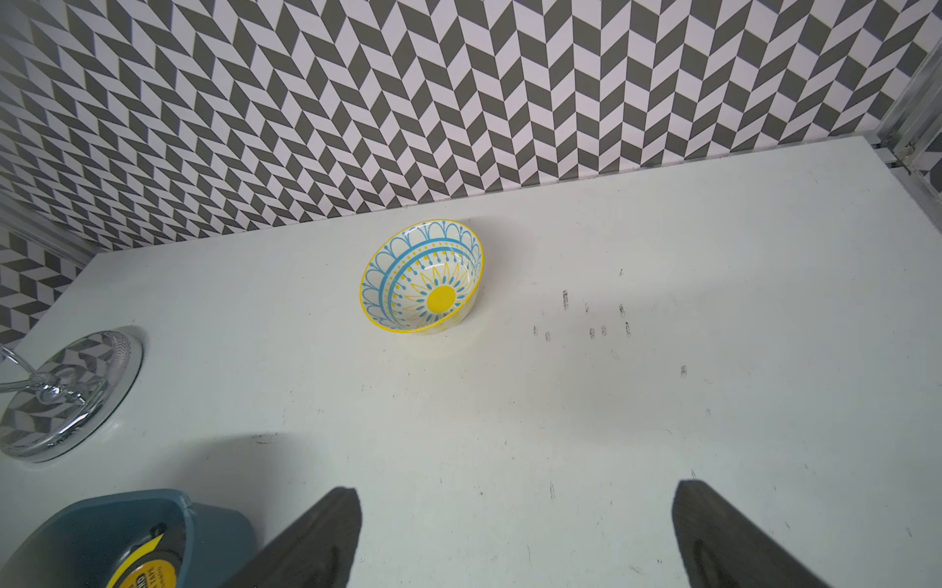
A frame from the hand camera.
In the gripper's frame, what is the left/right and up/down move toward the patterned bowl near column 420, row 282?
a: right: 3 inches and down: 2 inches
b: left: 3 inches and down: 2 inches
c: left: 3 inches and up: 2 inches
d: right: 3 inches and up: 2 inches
b
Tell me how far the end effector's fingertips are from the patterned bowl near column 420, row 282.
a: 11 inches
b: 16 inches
a
